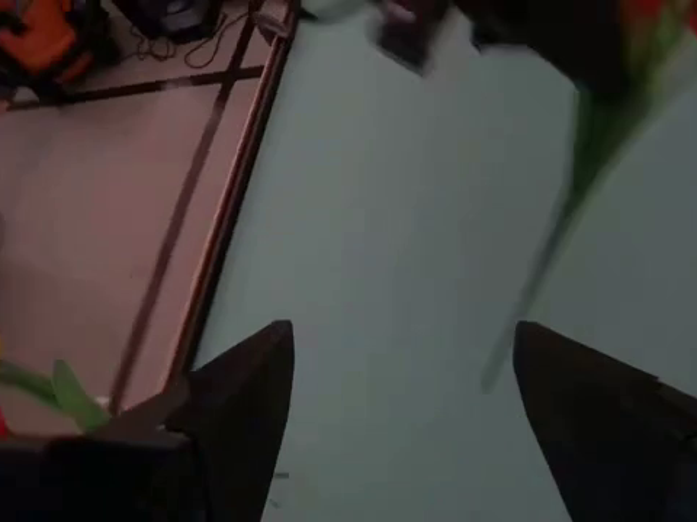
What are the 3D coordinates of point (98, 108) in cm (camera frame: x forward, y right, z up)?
(254.0, -132.7, 81.3)

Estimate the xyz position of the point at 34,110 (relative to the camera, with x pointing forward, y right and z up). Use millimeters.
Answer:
(2794, -1827, 875)

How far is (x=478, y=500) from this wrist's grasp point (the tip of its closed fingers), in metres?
0.340

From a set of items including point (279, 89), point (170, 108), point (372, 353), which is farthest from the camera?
point (170, 108)

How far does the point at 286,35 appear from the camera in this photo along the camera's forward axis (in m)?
0.702

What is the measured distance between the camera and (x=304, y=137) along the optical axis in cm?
62.5

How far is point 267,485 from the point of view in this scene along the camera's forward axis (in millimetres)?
88

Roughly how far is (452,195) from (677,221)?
208 mm

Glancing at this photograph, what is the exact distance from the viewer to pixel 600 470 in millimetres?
73

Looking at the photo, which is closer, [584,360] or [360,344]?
[584,360]

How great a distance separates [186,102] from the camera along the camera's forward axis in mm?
2249

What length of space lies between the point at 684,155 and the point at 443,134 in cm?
23.8

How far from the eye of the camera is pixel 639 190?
1.390ft

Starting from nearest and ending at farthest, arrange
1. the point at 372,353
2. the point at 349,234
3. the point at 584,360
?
the point at 584,360 → the point at 372,353 → the point at 349,234

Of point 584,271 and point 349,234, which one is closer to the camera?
point 584,271

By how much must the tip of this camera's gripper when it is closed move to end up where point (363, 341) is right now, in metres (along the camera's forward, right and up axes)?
(0.369, 0.001, -0.062)

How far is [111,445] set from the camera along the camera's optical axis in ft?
0.139

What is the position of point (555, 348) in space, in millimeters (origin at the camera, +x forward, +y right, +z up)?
(88, 40, -17)

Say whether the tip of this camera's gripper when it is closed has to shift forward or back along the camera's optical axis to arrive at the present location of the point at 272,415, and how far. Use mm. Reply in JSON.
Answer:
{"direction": "back", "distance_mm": 21}

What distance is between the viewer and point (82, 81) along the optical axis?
2699mm

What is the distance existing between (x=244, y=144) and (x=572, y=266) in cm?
45.1

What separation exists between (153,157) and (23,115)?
4.083ft

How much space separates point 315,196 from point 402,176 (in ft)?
0.365

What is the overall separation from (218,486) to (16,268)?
8.848 ft

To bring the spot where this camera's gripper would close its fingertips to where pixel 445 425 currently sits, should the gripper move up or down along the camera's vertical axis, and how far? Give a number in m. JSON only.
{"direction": "down", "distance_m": 0.127}

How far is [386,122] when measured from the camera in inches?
22.67

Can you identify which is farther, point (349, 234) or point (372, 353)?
point (349, 234)
